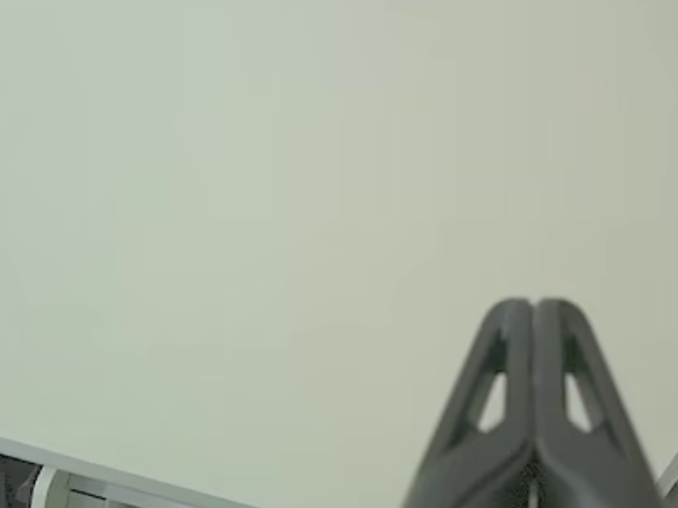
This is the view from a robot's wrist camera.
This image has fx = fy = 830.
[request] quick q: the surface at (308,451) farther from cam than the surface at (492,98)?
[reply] Yep.
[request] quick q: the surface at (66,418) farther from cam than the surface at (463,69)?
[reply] Yep.
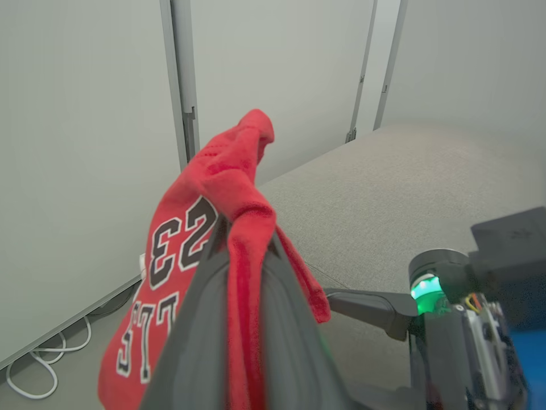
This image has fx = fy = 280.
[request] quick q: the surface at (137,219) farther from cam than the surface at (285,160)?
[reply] Nope.
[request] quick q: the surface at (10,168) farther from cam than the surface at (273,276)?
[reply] Yep.
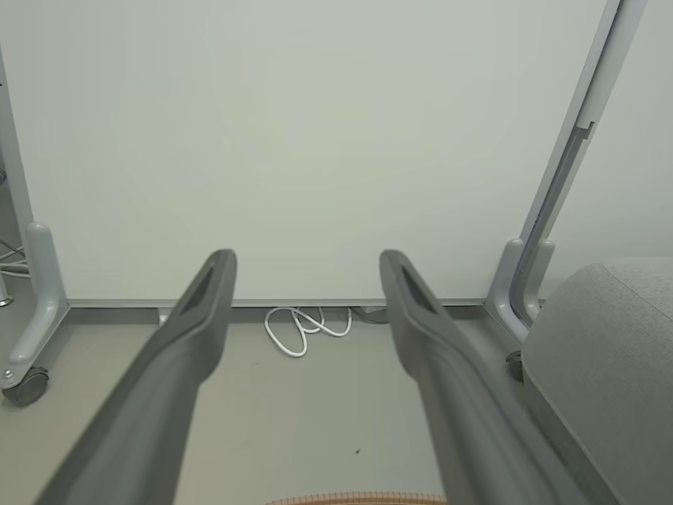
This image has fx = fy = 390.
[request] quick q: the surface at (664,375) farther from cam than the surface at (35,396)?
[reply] Nope.
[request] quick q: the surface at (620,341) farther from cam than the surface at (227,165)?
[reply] Nope.
